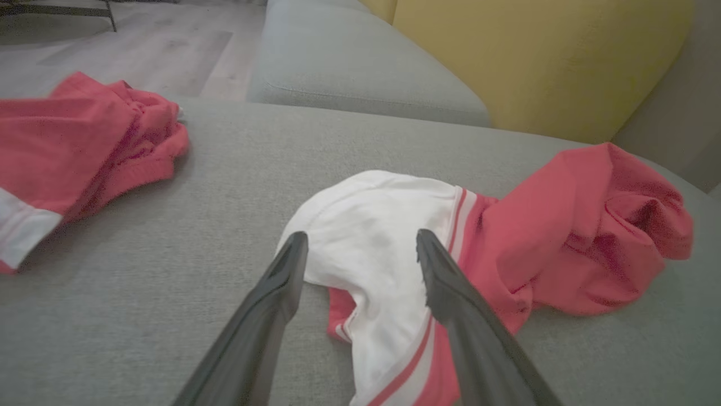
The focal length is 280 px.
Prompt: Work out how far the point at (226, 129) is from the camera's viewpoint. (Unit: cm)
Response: 29.5 cm

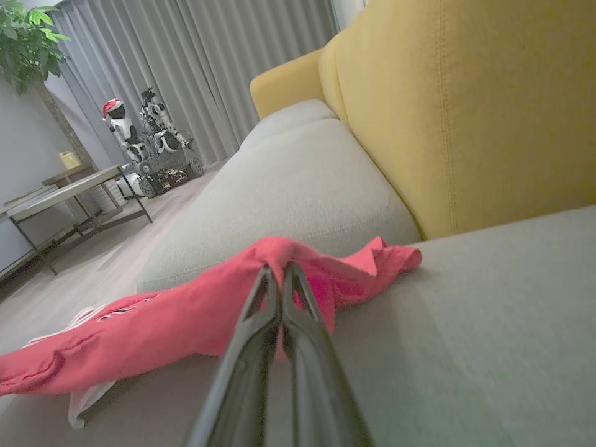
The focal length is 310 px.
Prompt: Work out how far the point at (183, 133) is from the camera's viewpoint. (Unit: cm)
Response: 338.1 cm

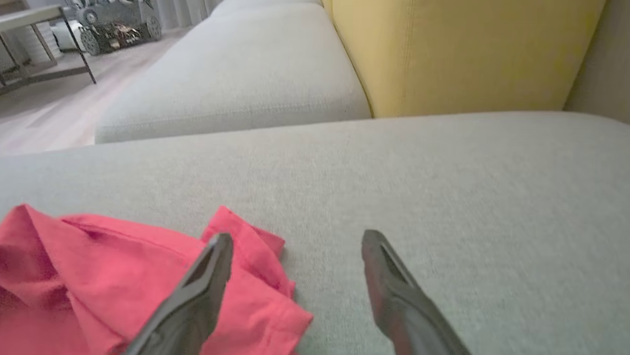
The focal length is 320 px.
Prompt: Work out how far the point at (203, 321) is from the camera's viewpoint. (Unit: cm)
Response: 7.9 cm

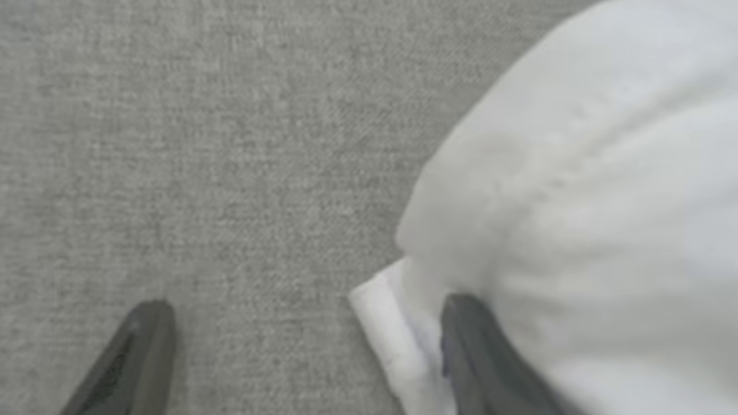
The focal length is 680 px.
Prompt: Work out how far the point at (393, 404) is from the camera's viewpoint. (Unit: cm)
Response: 10.2 cm

